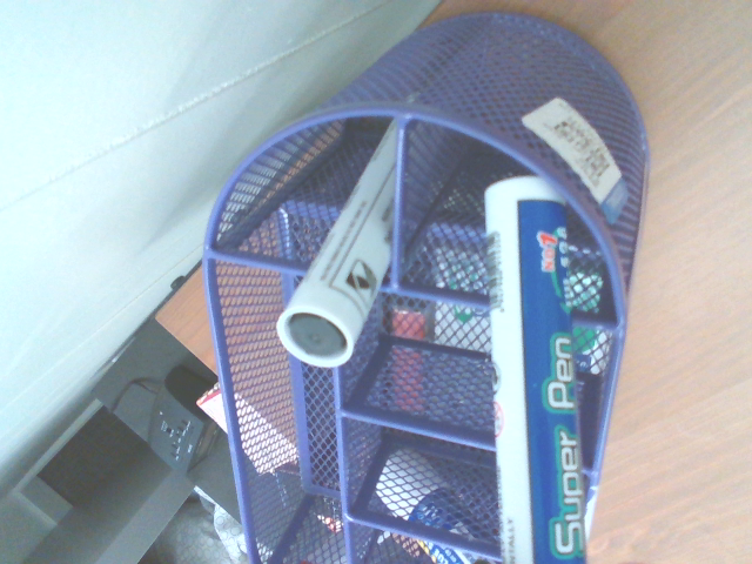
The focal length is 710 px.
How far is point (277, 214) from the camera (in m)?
0.206
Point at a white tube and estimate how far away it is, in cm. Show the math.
Location: (347, 254)
Edges: (331, 231), (389, 264)
Size in pixels = sqrt((389 - 331)^2 + (264 - 231)^2) = 67 px
Physical size: about 1.6 cm
Distance = focal length * physical size / size in pixels = 710 * 1.6 / 67 = 17.0 cm
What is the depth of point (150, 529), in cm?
91.2
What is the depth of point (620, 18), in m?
0.225
